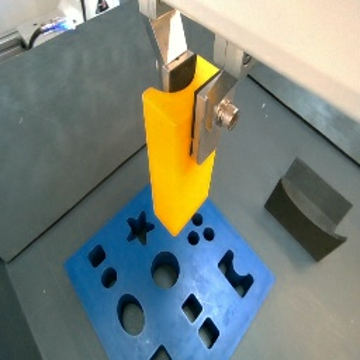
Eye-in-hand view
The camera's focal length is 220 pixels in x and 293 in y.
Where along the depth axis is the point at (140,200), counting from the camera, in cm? 37.8 cm
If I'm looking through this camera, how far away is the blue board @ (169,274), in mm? 375 mm
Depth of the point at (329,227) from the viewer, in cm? 42.2 cm
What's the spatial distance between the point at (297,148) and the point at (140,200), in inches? 15.0 in
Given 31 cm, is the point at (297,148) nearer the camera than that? nope
